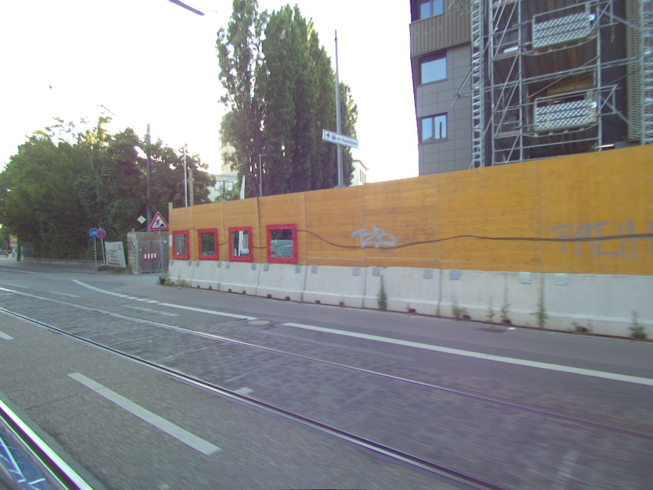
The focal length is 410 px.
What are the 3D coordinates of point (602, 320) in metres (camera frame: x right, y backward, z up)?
(4.56, -6.73, -1.22)

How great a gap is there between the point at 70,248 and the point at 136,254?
19.2 metres

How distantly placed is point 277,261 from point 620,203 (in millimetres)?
8310

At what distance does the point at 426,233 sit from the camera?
8968 mm

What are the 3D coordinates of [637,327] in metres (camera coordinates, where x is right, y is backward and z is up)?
(4.91, -6.44, -1.27)

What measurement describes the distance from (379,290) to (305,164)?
109 ft

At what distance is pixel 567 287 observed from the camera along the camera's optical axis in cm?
713

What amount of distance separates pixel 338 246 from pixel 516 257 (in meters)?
4.41

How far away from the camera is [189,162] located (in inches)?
1114

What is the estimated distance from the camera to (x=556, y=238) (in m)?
7.22

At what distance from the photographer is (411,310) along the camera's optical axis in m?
9.07

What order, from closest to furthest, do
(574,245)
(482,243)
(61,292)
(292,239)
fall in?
(574,245) < (482,243) < (292,239) < (61,292)

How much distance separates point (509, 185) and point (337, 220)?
432cm

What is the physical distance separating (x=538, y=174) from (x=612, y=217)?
1.33 m

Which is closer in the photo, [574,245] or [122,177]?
[574,245]

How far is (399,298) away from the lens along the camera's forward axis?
9.32 meters

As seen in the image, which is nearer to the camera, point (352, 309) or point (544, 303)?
point (544, 303)

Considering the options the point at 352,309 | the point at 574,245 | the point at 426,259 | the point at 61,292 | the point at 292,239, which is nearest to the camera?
the point at 574,245

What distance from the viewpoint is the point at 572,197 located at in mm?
6989

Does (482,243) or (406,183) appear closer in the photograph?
(482,243)

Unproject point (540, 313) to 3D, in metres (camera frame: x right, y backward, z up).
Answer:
(3.88, -7.38, -1.20)

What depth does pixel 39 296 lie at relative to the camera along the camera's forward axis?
1402 centimetres

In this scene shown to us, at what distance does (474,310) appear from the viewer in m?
8.11
